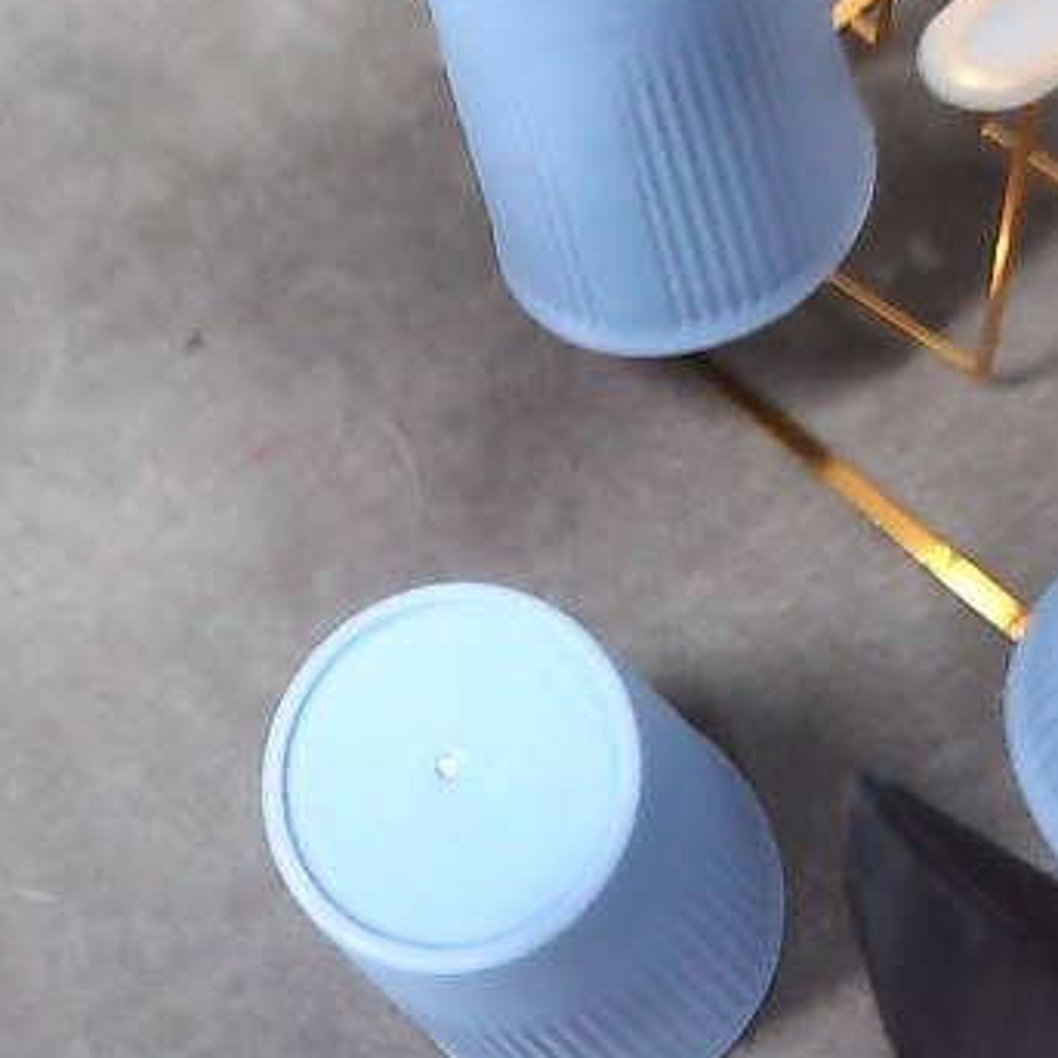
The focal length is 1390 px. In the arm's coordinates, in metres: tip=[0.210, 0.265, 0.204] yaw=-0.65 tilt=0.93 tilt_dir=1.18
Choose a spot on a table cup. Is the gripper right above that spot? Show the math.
Table cup: pixel (522, 837)
Going straight down, the gripper lands at: (658, 1043)
Gap right in the image: about -0.007 m
Gap up in the image: about 0.019 m
Image right, in the arm's axes = (cos(yaw), sin(yaw)) = (cos(-0.65), sin(-0.65)) = (0.796, -0.605)
Image up, in the arm's axes = (-sin(yaw), cos(yaw)) = (0.605, 0.796)
Move = gap right * image right + gap up * image up = -0.007 * (0.796, -0.605) + 0.019 * (0.605, 0.796) = (0.006, 0.019) m
Goal = tip + move = (0.210, 0.265) + (0.006, 0.019) = (0.216, 0.284) m
Distance to move = sqrt(0.006^2 + 0.019^2) = 0.01992 m
Lined up (within 0.02 m)? 0.01992 < 0.02, so yes
